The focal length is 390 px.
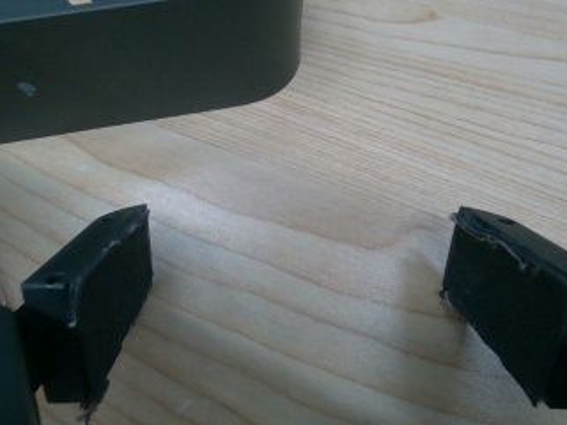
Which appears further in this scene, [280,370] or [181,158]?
[181,158]

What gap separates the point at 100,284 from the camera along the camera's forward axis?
0.065m

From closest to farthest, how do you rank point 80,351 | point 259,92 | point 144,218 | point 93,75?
point 80,351 < point 144,218 < point 93,75 < point 259,92

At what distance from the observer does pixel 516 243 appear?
0.073 meters

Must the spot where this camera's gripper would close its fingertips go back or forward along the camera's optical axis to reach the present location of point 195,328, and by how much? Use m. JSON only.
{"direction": "back", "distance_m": 0.017}

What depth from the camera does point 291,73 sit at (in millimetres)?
133

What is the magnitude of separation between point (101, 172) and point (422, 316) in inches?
3.94

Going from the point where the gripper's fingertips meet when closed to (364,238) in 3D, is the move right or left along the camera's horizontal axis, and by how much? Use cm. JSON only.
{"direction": "right", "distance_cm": 2.0}

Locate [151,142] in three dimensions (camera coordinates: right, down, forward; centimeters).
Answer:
(-4.2, -2.3, 12.1)

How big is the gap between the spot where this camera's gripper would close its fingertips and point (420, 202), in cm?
3.9

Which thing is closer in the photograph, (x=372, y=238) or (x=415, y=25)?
(x=372, y=238)

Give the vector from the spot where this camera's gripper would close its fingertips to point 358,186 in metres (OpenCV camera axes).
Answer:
(0.021, -0.014, 0.004)

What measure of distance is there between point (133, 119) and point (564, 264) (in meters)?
0.117

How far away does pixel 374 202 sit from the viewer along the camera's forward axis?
0.376 feet

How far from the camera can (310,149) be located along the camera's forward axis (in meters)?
0.123

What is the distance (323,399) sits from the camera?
89mm

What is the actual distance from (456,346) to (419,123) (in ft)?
0.232

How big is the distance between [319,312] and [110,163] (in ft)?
0.253

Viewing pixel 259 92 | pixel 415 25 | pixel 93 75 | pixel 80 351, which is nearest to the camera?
pixel 80 351

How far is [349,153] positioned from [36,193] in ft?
0.316

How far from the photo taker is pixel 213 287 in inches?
3.95

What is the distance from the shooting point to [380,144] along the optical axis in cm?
12.5

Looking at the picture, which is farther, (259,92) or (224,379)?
(259,92)

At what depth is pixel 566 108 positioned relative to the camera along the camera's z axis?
0.135 m

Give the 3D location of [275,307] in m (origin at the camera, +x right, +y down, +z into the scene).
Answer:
(-0.002, 0.024, 0.099)

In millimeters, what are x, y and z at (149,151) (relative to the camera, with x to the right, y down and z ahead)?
(-43, -19, 120)
